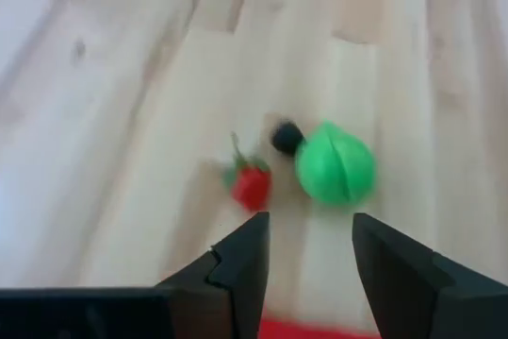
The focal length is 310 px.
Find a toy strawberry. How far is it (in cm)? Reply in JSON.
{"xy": [247, 177], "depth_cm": 22.0}
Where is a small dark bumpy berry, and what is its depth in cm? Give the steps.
Position in the image: (286, 137)
Edges: (280, 150), (295, 124)
Size in pixels = √((295 − 280)² + (150 − 124)²) = 30 px
Actual size ≈ 2.5 cm
Depth = focal length × actual size ÷ size in pixels = 310 × 2.5 ÷ 30 = 25.8 cm
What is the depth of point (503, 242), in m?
0.243
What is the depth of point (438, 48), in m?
0.333
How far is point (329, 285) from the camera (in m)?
0.216
